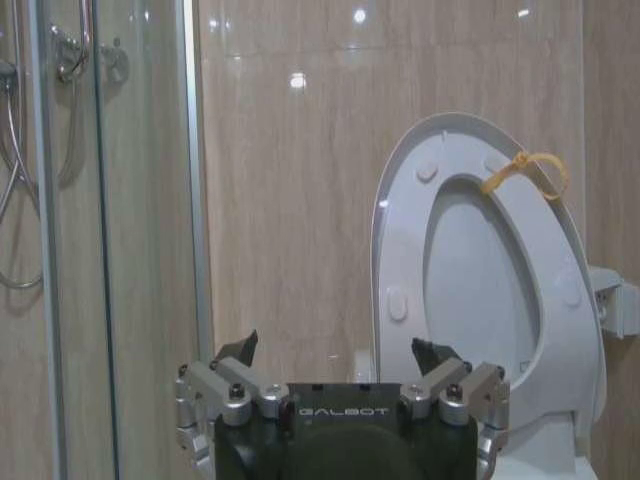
Q: Could you estimate how much farther point 596,51 is from the camera than point 114,421? Report lengths in centimetres.
A: 33.8 cm.
Q: Would point 562,457 be more than 40 cm from the camera in this shot? Reply YES or NO.
A: YES.
Q: Point 591,419 is how far from the camera? Report lengths in centimetres.
A: 54.4 cm.
Q: Would point 61,64 be more than 20 cm from the camera in this shot? Reply YES or NO.
A: YES.
Q: distance camera point 232,300
Report lengths in centimetres.
A: 90.9 cm.
Q: What distance separates point 258,223 from the camera? Report lengths in centimetres.
A: 90.8 cm.
